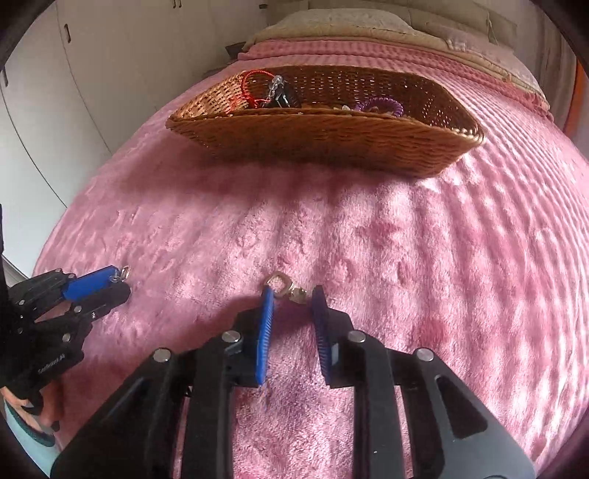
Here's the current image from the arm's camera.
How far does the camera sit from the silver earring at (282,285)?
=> Depth: 5.2 in.
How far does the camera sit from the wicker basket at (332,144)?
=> Depth: 6.5 in.
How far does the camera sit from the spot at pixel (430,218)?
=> Depth: 5.8 in.
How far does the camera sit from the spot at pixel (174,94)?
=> Depth: 42.7 in.
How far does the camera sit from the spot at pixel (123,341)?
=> Depth: 4.6 in.
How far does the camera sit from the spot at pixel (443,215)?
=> Depth: 5.9 in.
